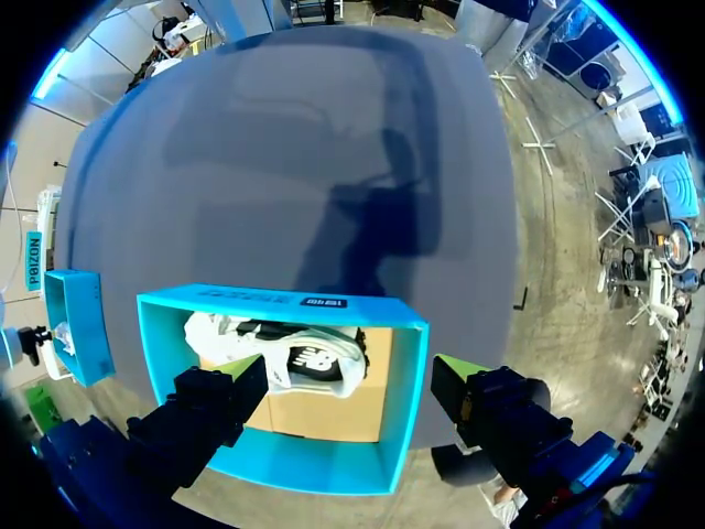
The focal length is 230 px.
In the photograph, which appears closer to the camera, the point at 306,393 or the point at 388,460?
the point at 388,460

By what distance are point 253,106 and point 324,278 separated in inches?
14.27

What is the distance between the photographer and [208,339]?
277 mm

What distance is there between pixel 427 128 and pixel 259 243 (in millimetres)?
356

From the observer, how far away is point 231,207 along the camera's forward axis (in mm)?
351

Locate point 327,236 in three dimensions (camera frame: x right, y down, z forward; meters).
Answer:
(-0.036, -0.051, 0.354)

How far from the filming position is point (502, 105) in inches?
43.28

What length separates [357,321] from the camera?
218mm

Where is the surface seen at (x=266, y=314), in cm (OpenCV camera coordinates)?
(-8.4, 4.5, 21.8)

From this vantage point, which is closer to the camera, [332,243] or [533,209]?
[332,243]

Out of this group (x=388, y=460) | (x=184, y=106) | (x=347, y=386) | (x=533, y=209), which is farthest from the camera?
(x=533, y=209)

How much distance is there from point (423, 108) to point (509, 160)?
20.1cm

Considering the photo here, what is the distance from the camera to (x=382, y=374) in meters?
0.361

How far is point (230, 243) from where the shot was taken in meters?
0.354

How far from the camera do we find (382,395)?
0.363 m

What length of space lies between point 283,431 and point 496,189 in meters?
0.616

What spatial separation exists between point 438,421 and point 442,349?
16.4 cm

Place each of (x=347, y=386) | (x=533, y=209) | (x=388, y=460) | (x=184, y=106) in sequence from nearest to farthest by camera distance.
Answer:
(x=347, y=386)
(x=388, y=460)
(x=184, y=106)
(x=533, y=209)

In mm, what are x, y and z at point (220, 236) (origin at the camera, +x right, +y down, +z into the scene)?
(-223, -57, 353)

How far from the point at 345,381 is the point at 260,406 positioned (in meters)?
0.236

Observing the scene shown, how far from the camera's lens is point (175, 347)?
291 mm

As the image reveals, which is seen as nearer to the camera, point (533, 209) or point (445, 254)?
point (445, 254)

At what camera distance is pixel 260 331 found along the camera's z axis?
0.936ft
